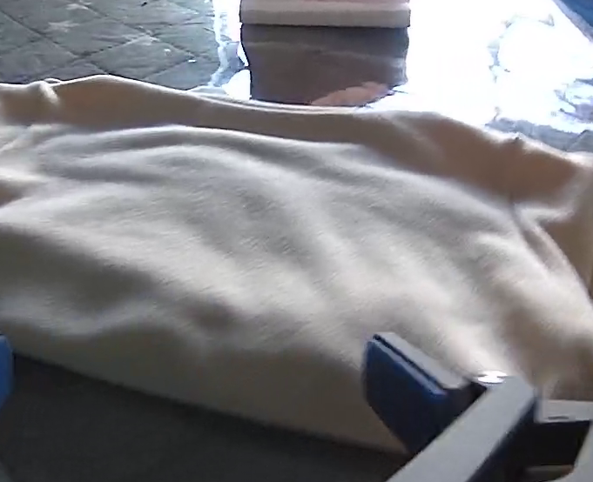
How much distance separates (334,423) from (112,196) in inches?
4.62

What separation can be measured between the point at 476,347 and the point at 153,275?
0.100 metres

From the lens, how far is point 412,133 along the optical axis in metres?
0.265

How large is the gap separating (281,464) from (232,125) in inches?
6.14

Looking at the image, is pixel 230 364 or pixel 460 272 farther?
pixel 460 272

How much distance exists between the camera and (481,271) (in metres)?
0.206

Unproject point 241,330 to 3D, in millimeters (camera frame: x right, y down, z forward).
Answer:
(-16, 26, 186)

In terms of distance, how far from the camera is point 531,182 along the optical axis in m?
0.240

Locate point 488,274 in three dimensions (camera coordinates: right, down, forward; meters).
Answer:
(0.063, 0.011, 0.205)

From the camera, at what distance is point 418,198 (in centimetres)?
23.6

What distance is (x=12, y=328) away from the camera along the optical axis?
7.57 inches

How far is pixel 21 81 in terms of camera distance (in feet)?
1.197

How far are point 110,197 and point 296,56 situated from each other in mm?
202

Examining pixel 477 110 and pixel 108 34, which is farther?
pixel 108 34

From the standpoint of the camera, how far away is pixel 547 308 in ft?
0.552

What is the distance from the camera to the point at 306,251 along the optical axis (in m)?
0.213

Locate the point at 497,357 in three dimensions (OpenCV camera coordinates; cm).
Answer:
(5.3, 3.1, 16.3)

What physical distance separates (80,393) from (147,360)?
0.089ft

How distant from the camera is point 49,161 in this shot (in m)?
0.252

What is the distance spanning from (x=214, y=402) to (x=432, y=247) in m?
0.088

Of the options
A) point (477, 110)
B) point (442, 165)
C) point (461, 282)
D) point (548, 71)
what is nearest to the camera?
point (461, 282)

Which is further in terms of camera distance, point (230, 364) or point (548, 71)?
point (548, 71)

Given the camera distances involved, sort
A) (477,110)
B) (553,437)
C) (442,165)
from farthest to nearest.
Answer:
1. (477,110)
2. (442,165)
3. (553,437)
